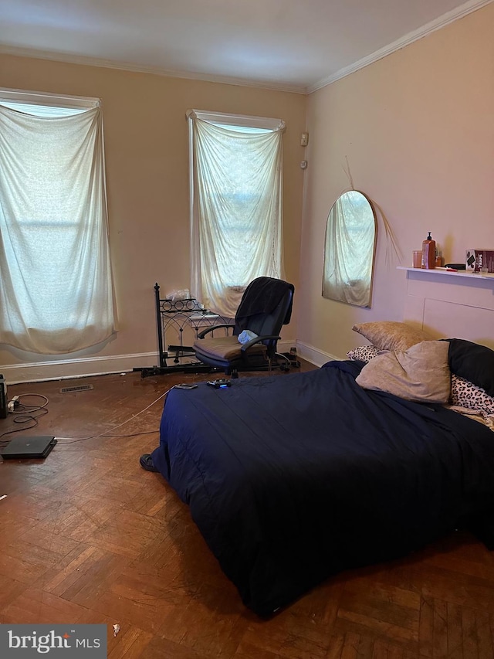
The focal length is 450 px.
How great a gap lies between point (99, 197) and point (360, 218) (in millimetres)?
2302

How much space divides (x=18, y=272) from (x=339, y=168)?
301 cm

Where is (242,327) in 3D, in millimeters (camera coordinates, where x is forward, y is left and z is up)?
(4148, 39, 14)

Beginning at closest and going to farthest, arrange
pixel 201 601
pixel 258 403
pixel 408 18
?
pixel 201 601, pixel 258 403, pixel 408 18

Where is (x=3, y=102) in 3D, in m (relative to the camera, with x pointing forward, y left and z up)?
(3.65, 1.97, 1.83)

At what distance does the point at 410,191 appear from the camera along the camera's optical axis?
11.2 ft

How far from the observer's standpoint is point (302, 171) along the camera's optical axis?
476 cm

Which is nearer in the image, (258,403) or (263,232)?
(258,403)

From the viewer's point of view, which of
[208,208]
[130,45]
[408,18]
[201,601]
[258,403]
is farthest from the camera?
[208,208]

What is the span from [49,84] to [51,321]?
1978mm

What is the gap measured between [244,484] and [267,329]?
2.18 meters

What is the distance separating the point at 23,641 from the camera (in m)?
1.59

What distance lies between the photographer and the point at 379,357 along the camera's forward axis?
2.78 metres

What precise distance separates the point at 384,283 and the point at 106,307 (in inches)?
98.3

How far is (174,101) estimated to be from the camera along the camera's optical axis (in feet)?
13.6

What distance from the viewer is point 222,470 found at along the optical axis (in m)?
1.85

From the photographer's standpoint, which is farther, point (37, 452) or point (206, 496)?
point (37, 452)

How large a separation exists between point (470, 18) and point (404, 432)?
2.57 metres

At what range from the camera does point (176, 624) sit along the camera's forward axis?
65.9 inches

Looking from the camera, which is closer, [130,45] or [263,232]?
[130,45]

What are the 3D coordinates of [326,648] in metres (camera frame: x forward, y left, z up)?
(1.60, -0.28, -1.13)

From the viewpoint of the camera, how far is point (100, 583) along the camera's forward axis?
186 cm

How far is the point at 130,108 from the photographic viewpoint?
4.02 meters
